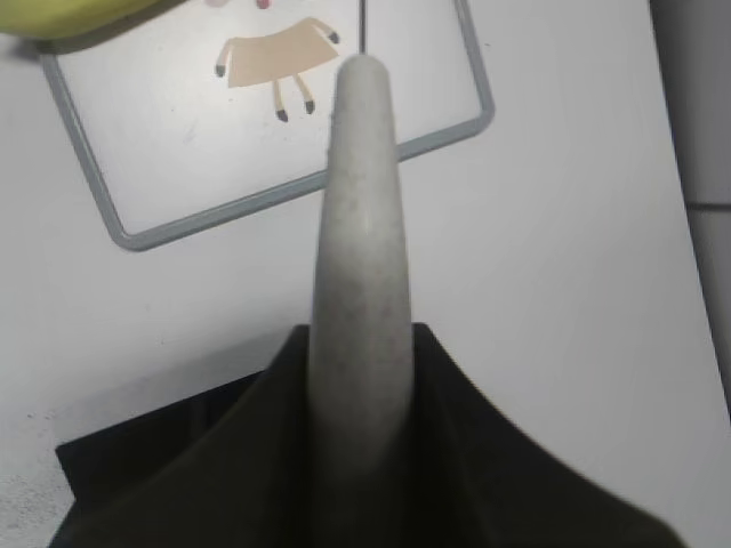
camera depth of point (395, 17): 30.7 cm.
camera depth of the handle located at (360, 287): 9.4 cm.
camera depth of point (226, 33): 29.4 cm.
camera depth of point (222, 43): 29.4 cm.
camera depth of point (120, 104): 29.1 cm.
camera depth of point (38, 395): 30.4 cm.
